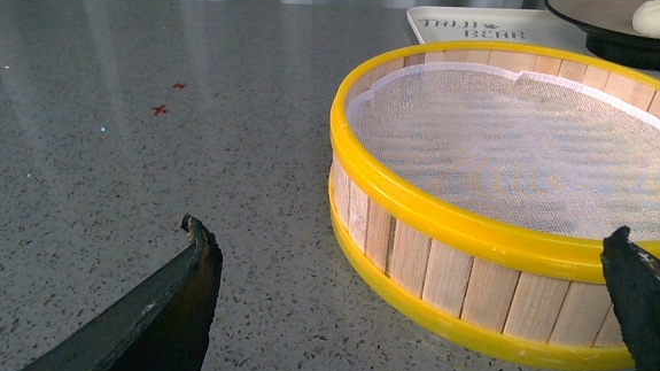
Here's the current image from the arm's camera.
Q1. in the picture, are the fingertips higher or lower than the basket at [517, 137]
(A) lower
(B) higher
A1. (A)

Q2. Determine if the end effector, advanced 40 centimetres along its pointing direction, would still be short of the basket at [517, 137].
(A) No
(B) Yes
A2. (A)

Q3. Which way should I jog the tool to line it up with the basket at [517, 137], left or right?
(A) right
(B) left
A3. (A)

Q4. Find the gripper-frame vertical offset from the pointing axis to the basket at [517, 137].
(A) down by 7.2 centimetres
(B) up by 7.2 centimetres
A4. (A)

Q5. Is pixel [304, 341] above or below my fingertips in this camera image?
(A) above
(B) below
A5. (B)

